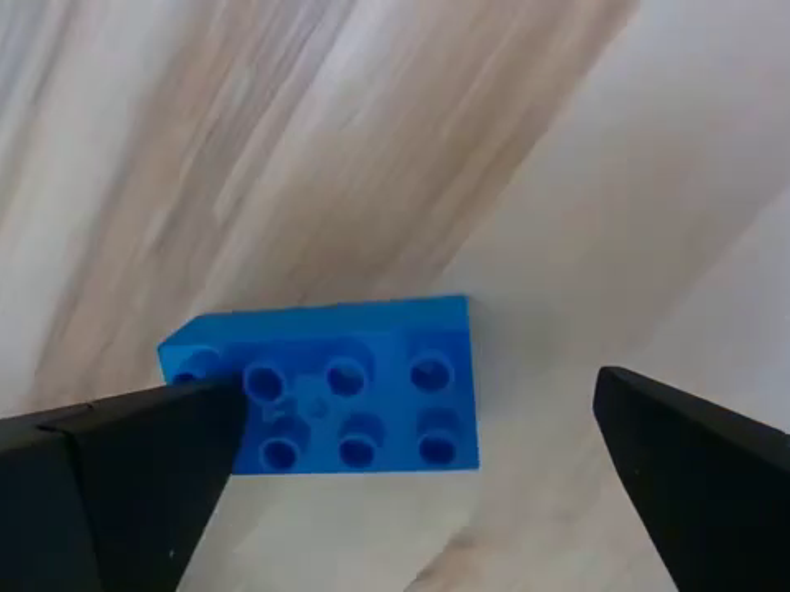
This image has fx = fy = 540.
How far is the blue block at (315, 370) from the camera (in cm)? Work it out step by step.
True size: about 3.6 cm
Edge pixels: (311, 308), (324, 472)
Size in the image = sqrt((324 - 311)^2 + (472 - 308)^2) = 165 px
Distance = focal length * true size / size in the image = 540 * 3.6 / 165 = 11.8 cm
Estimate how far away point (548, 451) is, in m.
0.14
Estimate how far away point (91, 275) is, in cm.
13.7
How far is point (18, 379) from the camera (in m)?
0.15
